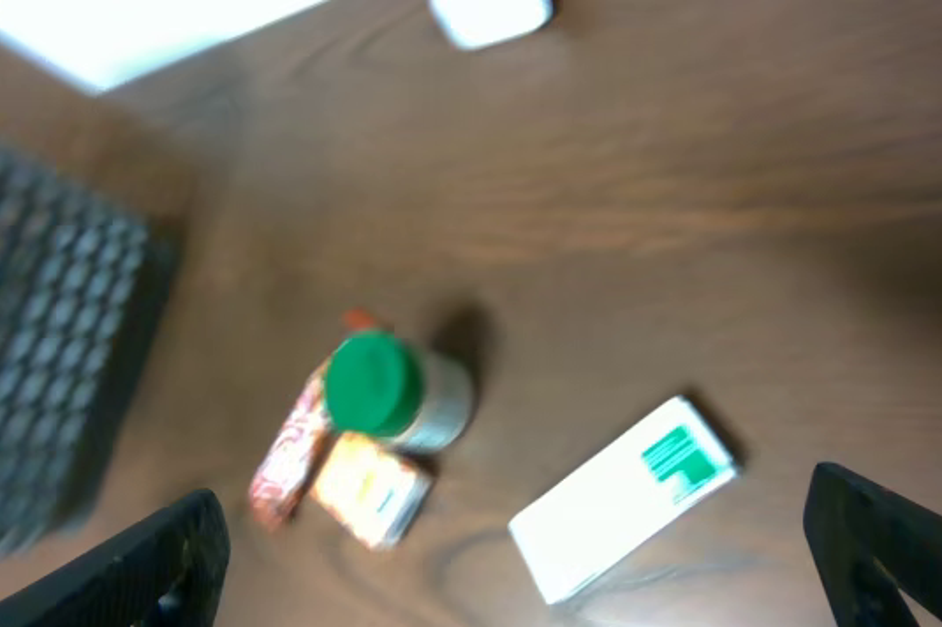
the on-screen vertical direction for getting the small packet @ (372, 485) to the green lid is up
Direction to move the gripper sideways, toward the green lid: left.
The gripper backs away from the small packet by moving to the right.
